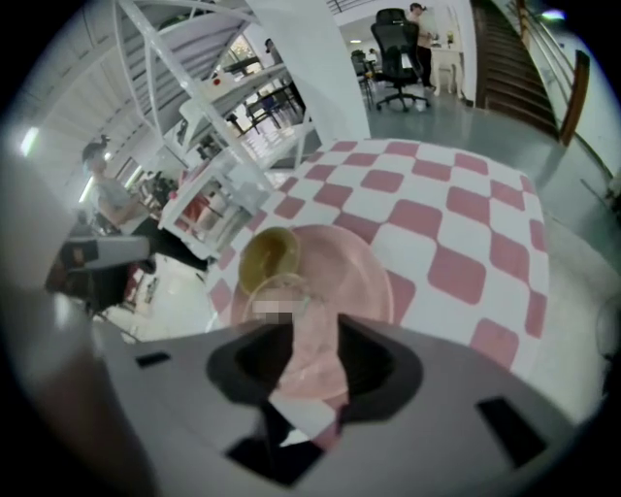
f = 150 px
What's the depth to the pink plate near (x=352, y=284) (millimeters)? ~196 millimeters
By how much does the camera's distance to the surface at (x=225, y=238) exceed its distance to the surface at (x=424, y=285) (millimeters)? ~1472 millimeters
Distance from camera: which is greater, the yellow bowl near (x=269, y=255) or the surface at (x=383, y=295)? The yellow bowl near (x=269, y=255)
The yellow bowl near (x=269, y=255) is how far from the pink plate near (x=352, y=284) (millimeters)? ~157 millimeters
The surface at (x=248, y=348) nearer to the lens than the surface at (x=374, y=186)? Yes
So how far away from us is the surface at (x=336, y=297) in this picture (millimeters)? ~198 millimeters
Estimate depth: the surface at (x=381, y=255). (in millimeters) ~205 millimeters
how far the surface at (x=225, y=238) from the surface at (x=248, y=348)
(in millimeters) ~1911 millimeters
